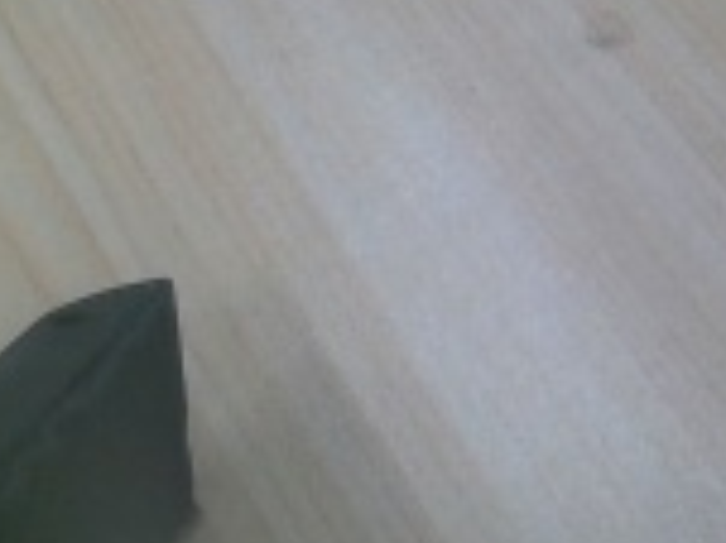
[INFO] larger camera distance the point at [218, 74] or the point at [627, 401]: point at [218, 74]
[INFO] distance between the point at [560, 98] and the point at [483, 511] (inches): 2
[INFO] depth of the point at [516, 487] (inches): 4
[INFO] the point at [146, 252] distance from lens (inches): 5
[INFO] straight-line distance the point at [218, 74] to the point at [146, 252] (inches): 1
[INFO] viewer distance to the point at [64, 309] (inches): 3
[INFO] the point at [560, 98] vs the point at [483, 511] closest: point at [483, 511]
